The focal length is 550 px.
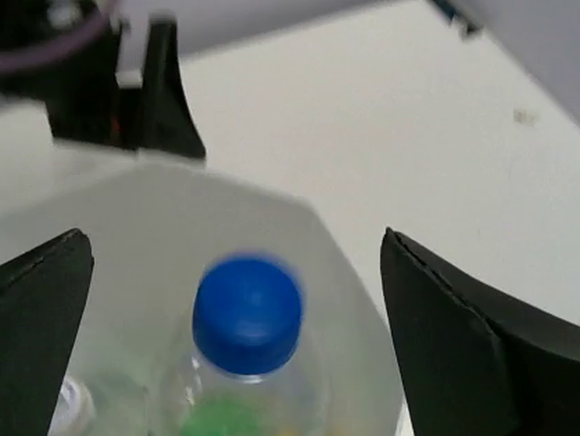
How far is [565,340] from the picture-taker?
7.9 centimetres

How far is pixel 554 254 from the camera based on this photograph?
22.69 inches

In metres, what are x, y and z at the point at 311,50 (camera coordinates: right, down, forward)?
(0.029, -0.231, 0.740)

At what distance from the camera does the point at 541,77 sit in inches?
27.78

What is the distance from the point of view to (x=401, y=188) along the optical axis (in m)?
0.619

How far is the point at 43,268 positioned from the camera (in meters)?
0.115

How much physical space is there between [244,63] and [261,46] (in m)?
0.041

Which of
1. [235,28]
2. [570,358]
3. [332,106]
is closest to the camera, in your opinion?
[570,358]

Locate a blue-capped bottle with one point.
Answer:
[244,382]

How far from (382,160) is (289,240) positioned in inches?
14.97

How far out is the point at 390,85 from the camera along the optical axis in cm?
70.6

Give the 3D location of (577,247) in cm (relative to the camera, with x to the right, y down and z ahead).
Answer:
(29.8, 3.0, 58.1)

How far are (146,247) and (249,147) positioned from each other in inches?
13.70

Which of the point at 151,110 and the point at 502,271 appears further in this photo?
the point at 502,271

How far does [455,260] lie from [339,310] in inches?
13.40

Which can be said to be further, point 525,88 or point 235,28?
point 235,28

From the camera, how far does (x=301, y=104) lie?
26.96 inches

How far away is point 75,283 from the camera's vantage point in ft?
0.445
